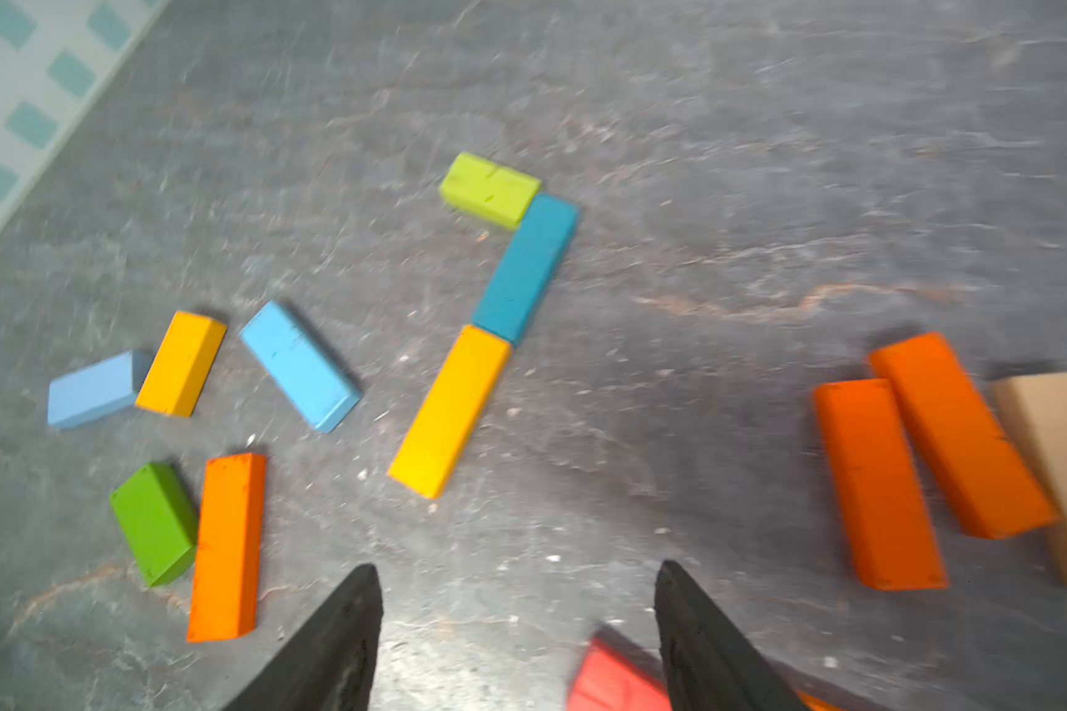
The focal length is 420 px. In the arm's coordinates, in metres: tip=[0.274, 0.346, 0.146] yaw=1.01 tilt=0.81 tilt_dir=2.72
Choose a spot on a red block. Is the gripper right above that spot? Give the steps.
Red block: at (617, 698)
Where the gripper would land: (556, 552)
Offset right in the picture: about 0.028 m
Offset up in the picture: about -0.056 m
Picture right, in the arm's axes = (cos(yaw), sin(yaw)) = (cos(1.01), sin(1.01)) = (0.532, 0.847)
Picture up, in the arm's axes = (-sin(yaw), cos(yaw)) = (-0.847, 0.532)
Move = offset right * picture right + offset up * picture up = 0.028 * (0.532, 0.847) + (-0.056) * (-0.847, 0.532) = (0.062, -0.006) m
New position = tip + move = (0.274, 0.346) + (0.062, -0.006) = (0.336, 0.340) m
Length of the move = sqrt(0.062^2 + (-0.006)^2) = 0.062 m
Lined up (within 0.02 m)? 0.062 >= 0.02, so no
